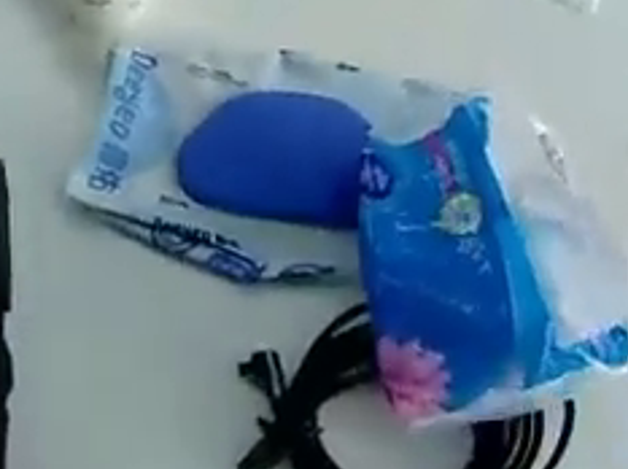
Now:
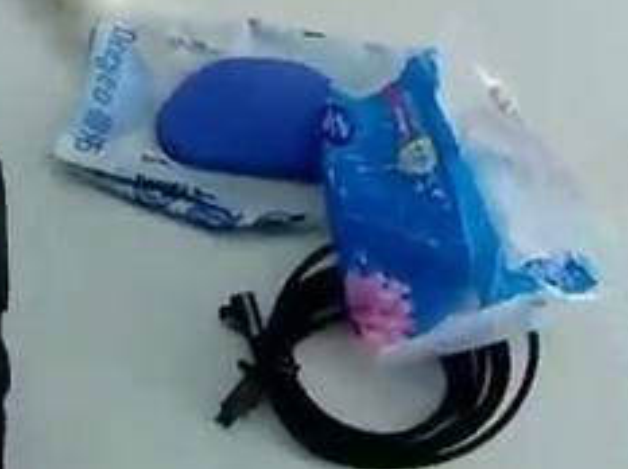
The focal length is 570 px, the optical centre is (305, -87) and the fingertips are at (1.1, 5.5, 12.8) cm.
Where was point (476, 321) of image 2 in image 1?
[517, 397]
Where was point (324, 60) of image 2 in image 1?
[359, 97]
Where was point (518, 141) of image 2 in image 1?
[571, 208]
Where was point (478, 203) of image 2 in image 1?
[527, 273]
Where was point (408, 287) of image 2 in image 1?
[444, 355]
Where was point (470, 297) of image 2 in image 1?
[513, 374]
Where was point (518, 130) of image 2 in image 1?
[570, 194]
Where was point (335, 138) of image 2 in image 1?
[373, 192]
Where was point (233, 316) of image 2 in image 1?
[254, 373]
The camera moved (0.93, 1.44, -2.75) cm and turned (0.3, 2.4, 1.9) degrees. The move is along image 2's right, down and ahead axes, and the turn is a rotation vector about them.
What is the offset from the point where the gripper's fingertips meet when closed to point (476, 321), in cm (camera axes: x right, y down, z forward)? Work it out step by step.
In image 1: (517, 397)
Lens distortion: too large to triangulate
Depth ≈ 15.7 cm
Right of the camera ≈ 6.1 cm
Down from the camera ≈ 14.4 cm
From the fingertips = (right, down, depth) - fingertips = (6.1, 14.4, 15.7) - (1.1, 5.5, 12.8) = (5.0, 8.9, 2.9) cm
Between the fingers? no
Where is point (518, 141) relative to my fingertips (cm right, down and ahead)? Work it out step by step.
In image 1: (571, 208)
Lens distortion: too large to triangulate
Depth ≈ 20.4 cm
Right of the camera ≈ 8.5 cm
Down from the camera ≈ 9.1 cm
From the fingertips = (right, down, depth) - fingertips = (8.5, 9.1, 20.4) - (1.1, 5.5, 12.8) = (7.4, 3.6, 7.6) cm
Between the fingers? no
